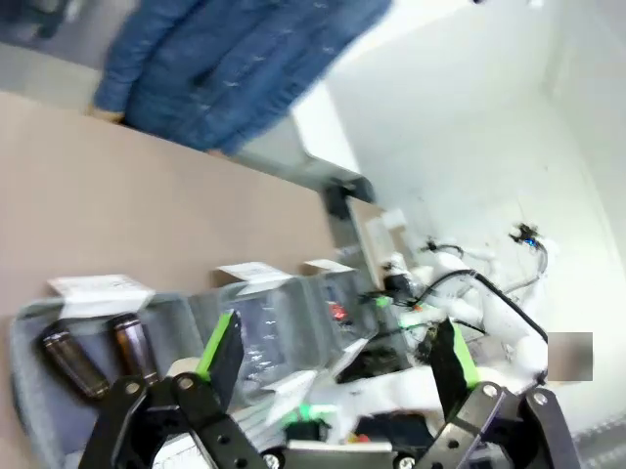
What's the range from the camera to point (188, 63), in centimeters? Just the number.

65.7

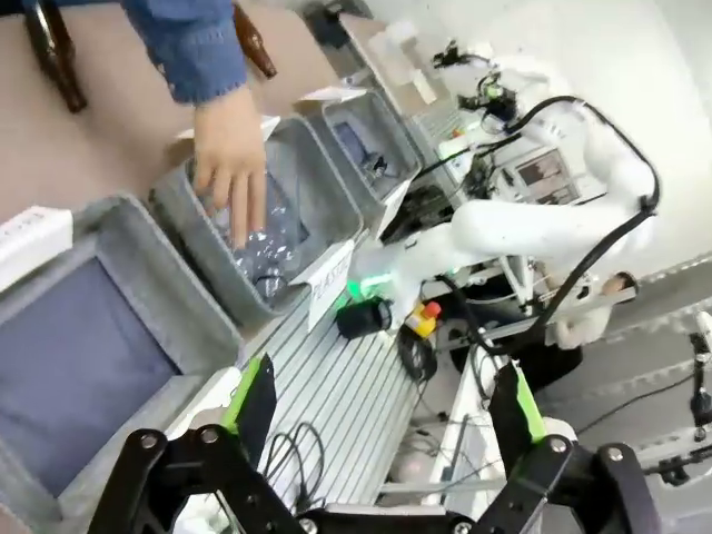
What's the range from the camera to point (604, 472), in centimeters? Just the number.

8.2

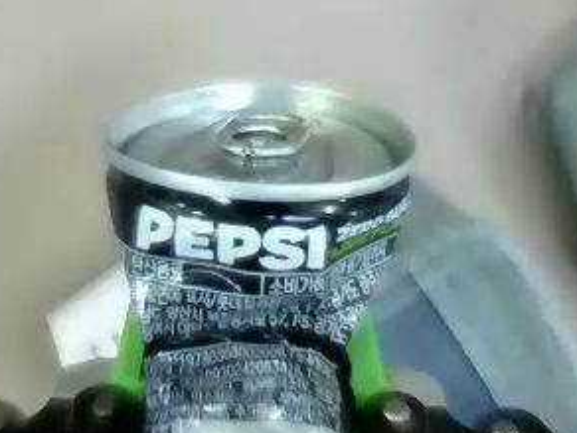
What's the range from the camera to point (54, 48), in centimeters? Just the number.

31.6

